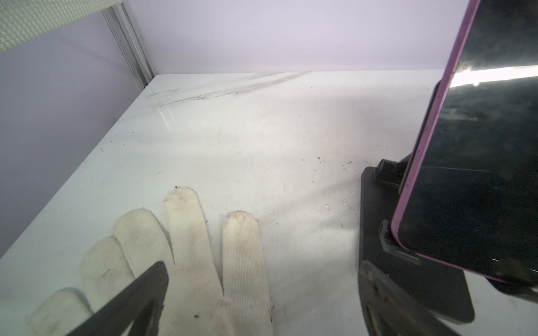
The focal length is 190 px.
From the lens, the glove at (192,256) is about 16 centimeters away.
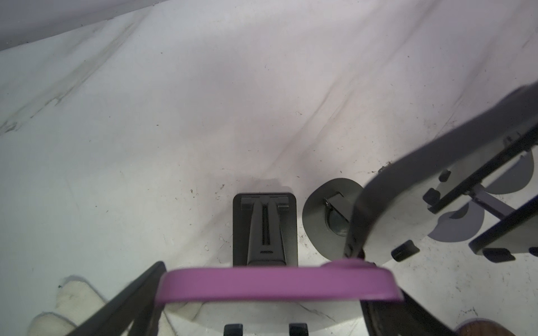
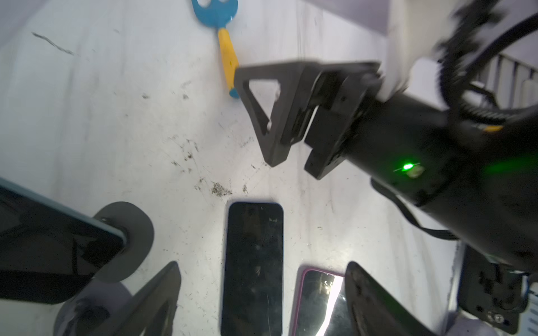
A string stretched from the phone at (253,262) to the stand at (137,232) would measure 15 centimeters.
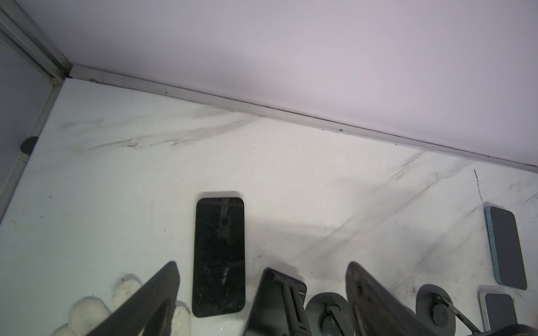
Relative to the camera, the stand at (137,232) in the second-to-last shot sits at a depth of 23 centimeters.
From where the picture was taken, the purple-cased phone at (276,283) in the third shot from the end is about 5 centimeters away.
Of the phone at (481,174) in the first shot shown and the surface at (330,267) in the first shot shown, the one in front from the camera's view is the phone at (481,174) in the first shot shown.
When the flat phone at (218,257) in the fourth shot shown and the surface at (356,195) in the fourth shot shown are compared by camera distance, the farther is the surface at (356,195) in the fourth shot shown.
